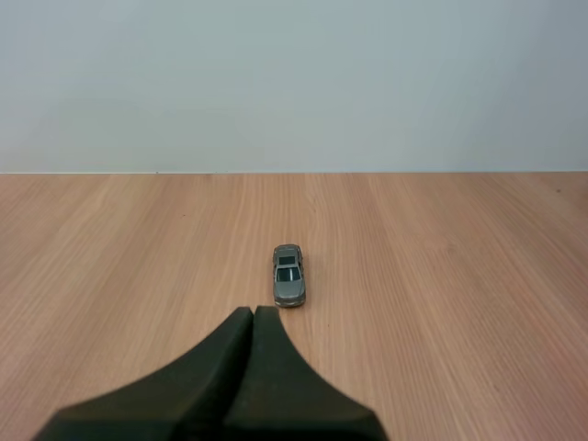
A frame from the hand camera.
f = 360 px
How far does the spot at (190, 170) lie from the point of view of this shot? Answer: 0.49 meters
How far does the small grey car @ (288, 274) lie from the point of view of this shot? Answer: 0.30 meters
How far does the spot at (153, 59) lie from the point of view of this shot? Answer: 0.40 meters
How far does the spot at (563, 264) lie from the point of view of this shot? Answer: 0.34 meters
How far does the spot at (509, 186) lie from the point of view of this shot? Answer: 0.46 meters
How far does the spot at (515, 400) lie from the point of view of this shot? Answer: 0.23 meters
